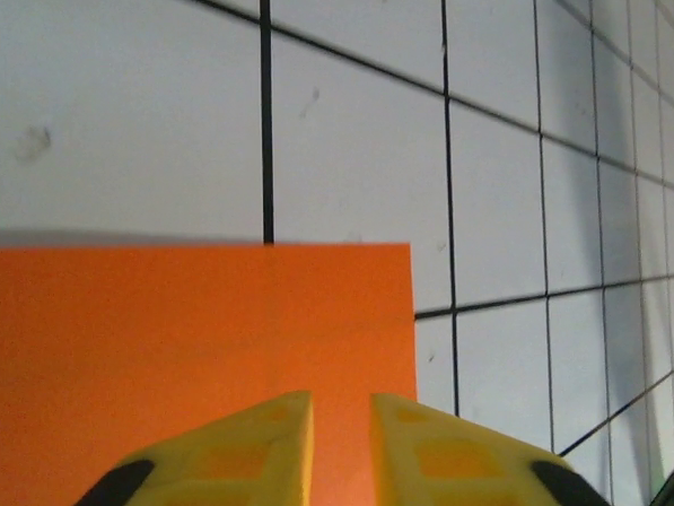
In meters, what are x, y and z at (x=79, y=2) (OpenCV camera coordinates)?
(-0.062, -0.060, 0.106)

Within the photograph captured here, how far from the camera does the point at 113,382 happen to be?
0.11 meters

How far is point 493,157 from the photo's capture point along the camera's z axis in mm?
236

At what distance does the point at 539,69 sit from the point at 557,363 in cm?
18.4

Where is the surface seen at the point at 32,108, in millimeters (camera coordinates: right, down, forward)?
(-69, -32, 99)

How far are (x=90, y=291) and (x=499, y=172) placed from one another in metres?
0.20

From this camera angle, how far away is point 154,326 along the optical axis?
0.11 m

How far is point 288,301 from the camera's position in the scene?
0.470ft

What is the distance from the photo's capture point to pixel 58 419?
10.0cm

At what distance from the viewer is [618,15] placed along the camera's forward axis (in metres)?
0.39

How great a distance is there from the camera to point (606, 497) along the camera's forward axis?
329mm

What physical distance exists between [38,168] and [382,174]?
11.5 cm

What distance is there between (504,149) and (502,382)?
12.4cm

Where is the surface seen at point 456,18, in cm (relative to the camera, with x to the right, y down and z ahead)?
(5.8, -11.4, 21.6)

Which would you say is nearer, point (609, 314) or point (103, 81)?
point (103, 81)

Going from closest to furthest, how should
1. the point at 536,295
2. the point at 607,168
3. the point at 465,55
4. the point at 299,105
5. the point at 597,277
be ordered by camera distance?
the point at 299,105 → the point at 465,55 → the point at 536,295 → the point at 597,277 → the point at 607,168

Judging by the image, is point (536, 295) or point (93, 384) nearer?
point (93, 384)

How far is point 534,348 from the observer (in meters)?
0.26

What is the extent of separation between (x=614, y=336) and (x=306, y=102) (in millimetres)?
327

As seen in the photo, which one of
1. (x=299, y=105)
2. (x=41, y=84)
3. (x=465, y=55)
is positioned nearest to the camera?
(x=41, y=84)

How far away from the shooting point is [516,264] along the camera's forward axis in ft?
0.81

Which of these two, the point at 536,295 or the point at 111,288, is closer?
the point at 111,288

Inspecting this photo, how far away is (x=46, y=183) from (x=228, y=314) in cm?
5.6
